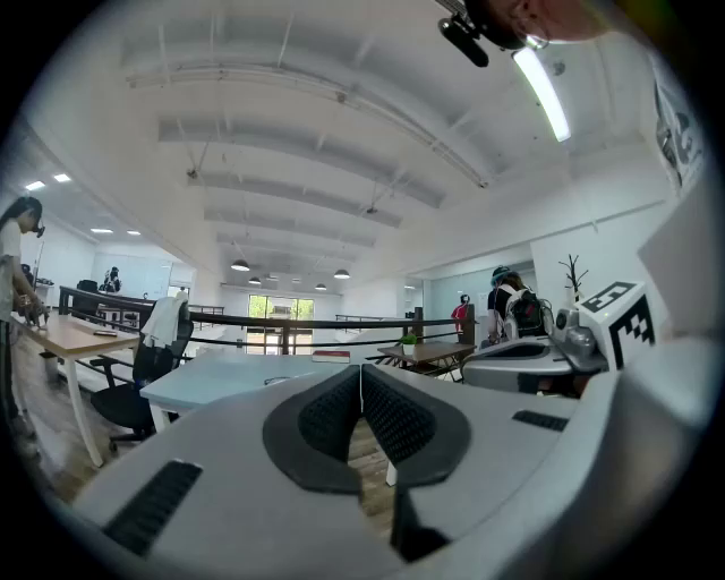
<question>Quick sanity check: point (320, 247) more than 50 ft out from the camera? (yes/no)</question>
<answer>no</answer>
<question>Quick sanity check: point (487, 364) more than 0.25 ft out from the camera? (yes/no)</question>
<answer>yes</answer>
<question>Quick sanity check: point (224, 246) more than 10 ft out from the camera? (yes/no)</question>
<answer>yes</answer>
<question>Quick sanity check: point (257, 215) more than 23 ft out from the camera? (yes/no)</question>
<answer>no</answer>
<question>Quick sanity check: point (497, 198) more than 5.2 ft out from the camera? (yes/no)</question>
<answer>yes</answer>
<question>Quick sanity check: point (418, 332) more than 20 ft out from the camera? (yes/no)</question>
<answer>no</answer>
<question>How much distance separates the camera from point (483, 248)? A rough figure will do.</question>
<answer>approx. 10 ft</answer>
